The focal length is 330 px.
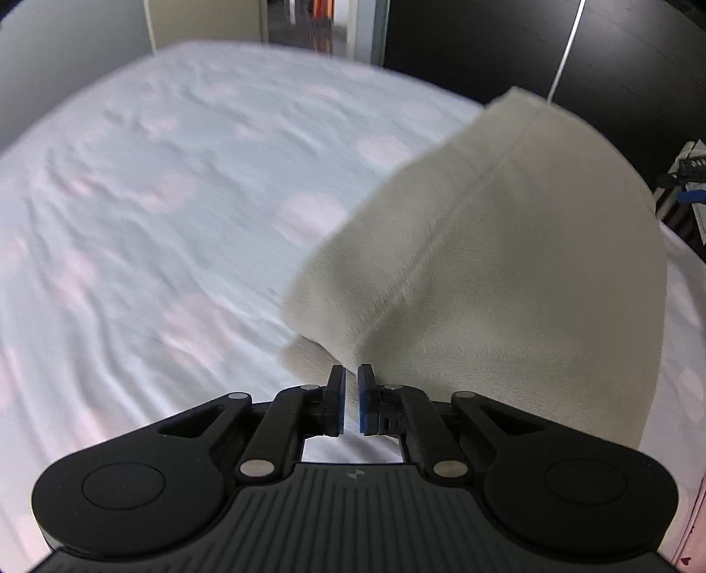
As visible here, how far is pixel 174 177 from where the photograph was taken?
1.063 feet

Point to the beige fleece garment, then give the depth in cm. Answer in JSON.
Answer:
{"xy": [507, 273], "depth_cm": 20.0}

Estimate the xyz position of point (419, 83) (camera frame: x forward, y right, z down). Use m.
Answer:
(0.519, 0.122, -0.400)

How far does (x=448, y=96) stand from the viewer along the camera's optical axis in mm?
493

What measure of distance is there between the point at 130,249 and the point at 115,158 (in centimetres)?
21.7

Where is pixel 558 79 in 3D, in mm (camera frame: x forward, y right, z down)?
(917, 823, -869)

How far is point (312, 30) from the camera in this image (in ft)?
7.400

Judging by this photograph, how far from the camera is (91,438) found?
0.167 m

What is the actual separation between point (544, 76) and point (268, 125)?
4.093ft

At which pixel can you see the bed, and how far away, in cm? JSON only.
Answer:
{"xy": [154, 198], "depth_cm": 30.3}

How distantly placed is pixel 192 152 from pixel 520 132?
38.7cm

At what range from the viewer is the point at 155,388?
19.6 cm

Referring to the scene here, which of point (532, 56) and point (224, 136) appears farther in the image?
point (532, 56)

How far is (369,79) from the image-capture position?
0.510 metres

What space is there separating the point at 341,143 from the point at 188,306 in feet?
0.870

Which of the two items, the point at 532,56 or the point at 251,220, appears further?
the point at 532,56

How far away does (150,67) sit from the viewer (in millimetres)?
612

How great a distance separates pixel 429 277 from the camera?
7.60 inches
